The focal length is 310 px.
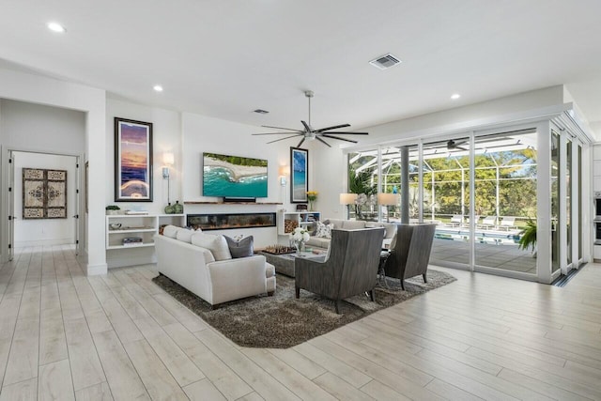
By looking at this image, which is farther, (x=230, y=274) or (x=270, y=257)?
(x=270, y=257)

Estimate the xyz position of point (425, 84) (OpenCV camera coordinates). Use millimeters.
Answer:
(1939, -1801, 4754)

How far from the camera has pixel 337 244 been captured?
3.39m

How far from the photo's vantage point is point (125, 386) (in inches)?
83.4

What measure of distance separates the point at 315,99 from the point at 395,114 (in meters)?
1.96

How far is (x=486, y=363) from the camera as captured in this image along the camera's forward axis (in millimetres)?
2455

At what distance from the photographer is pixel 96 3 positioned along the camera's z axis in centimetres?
288

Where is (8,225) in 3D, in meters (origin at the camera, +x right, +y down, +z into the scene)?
(-5.79, 0.50, 6.10)

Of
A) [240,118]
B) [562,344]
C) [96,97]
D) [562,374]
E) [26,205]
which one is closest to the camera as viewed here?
[562,374]

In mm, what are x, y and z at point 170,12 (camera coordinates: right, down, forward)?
(-1279, -1847, 3023)

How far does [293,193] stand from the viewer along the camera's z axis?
8531 mm

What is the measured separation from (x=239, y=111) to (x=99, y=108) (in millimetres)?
2461

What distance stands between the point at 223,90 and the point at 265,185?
9.87 feet

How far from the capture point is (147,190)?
20.2ft

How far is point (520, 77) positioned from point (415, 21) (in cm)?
245

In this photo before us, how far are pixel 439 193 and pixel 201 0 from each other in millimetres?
5398

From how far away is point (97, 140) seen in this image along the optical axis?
5.26m

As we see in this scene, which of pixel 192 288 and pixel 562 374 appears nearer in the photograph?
pixel 562 374

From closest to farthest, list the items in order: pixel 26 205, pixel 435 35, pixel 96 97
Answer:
pixel 435 35, pixel 96 97, pixel 26 205

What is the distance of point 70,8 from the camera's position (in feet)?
9.75

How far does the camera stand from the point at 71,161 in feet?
29.8

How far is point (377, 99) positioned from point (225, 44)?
2.93m
